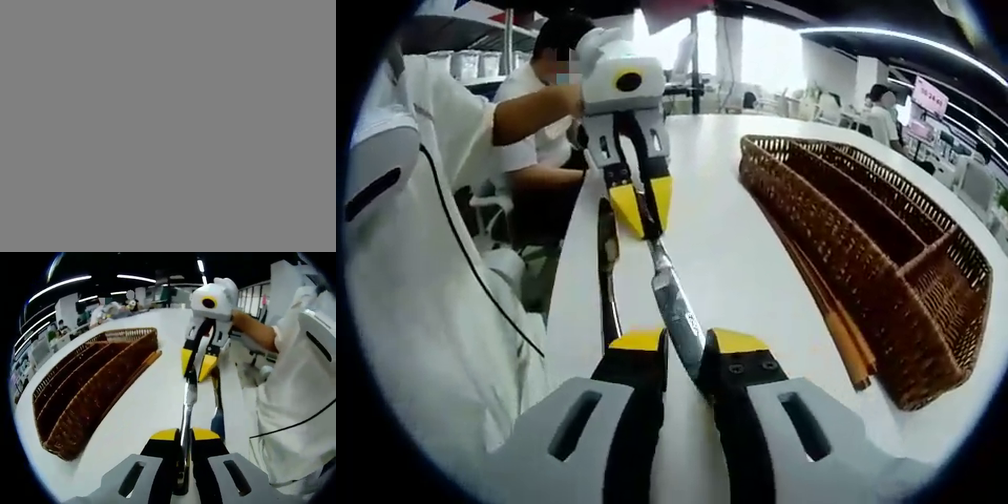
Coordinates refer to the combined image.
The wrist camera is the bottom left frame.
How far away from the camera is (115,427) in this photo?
121 millimetres

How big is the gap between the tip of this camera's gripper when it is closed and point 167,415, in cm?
2.2

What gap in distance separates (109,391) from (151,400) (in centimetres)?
7.1

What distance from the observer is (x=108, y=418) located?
0.426 feet

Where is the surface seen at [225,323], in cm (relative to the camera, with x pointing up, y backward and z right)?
(11.2, -18.1, 8.8)

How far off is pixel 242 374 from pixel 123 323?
1465 millimetres

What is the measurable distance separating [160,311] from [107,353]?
121.7 cm

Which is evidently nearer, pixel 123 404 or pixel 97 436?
pixel 97 436

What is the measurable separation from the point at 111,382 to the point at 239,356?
6.496ft

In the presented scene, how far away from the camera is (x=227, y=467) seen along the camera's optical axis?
50 millimetres

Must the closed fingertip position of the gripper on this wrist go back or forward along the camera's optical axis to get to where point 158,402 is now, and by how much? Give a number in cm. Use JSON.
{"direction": "forward", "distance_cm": 3.3}

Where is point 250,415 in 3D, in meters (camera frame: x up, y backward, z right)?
(-0.107, -0.288, 0.224)

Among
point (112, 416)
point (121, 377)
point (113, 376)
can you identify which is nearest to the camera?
point (112, 416)

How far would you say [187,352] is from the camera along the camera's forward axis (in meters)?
0.194

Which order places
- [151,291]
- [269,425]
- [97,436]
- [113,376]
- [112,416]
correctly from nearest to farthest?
[97,436] < [112,416] < [113,376] < [269,425] < [151,291]

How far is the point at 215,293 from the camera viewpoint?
0.134 m

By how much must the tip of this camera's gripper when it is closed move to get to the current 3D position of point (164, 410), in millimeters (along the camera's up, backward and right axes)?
(11, -22, -18)

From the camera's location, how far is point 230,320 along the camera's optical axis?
0.176 m

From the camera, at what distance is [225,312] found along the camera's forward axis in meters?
0.155

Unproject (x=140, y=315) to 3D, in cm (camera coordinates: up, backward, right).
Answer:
(65.6, -91.6, -39.2)

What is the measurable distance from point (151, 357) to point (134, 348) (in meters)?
0.051

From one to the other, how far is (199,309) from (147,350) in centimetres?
14.4

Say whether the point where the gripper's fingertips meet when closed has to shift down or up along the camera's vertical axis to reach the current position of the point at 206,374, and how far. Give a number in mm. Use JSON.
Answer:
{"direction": "up", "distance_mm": 63}

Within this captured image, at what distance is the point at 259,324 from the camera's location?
0.248m

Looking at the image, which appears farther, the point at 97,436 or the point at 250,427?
the point at 250,427

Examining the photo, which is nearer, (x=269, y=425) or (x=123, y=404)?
(x=123, y=404)

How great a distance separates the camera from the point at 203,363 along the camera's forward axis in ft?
0.601
